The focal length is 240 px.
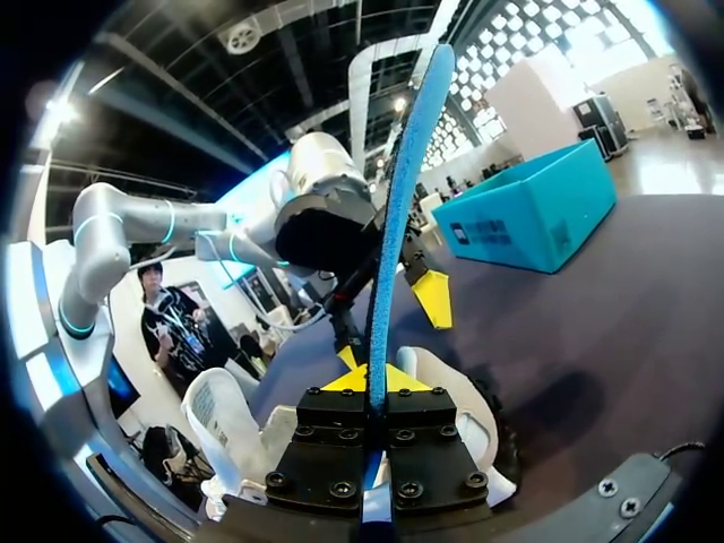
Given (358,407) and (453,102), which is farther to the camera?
(453,102)

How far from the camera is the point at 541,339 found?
0.664ft

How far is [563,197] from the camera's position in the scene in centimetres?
26.2

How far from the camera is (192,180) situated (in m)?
3.953

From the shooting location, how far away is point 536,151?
4.145m

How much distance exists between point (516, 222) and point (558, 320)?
0.166 meters

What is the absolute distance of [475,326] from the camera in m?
0.302

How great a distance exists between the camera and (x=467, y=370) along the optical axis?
0.237 meters

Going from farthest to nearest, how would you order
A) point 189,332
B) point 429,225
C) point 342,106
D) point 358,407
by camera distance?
point 342,106 → point 429,225 → point 189,332 → point 358,407

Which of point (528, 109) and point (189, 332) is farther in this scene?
point (528, 109)

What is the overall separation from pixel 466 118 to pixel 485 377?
7.870 metres

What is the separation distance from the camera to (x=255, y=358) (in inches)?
111.74

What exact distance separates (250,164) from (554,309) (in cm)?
642.1

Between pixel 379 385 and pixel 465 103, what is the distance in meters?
7.865

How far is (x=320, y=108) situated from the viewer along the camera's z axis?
4.848 metres

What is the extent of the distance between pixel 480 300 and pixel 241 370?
5.466ft

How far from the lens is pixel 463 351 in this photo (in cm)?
27.3

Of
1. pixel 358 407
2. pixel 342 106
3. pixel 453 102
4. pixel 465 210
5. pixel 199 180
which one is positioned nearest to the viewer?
pixel 358 407

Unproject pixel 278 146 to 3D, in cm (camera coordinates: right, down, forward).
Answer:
(-263.9, -350.7, 524.9)

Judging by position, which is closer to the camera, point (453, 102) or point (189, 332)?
point (189, 332)

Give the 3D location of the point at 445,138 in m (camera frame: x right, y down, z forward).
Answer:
(2.158, -4.498, 6.515)

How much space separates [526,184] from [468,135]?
765.0 centimetres

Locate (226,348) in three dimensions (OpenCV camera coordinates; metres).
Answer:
(-1.820, 0.851, 2.361)
